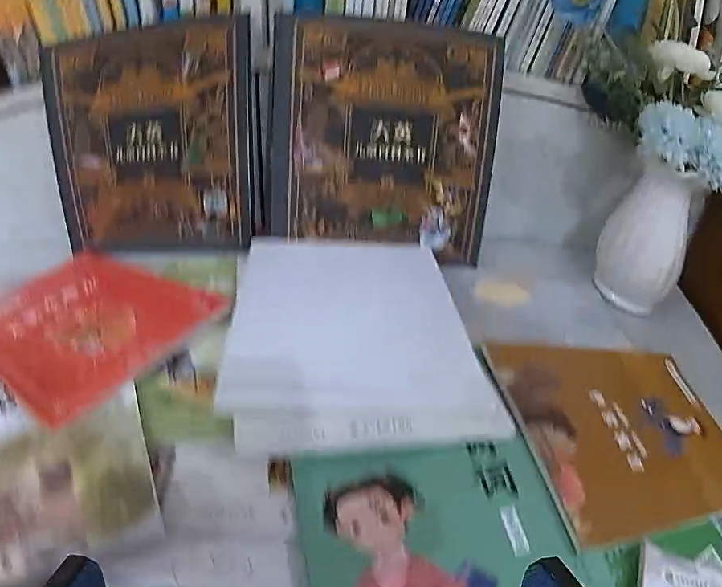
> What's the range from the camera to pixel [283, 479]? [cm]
26.1 centimetres.
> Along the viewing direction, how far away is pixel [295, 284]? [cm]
39.9 centimetres.
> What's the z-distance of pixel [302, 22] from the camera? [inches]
15.5 inches.
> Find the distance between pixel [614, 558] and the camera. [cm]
22.7 centimetres.
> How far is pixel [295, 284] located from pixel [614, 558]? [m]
0.304 metres.
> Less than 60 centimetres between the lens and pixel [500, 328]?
Yes.
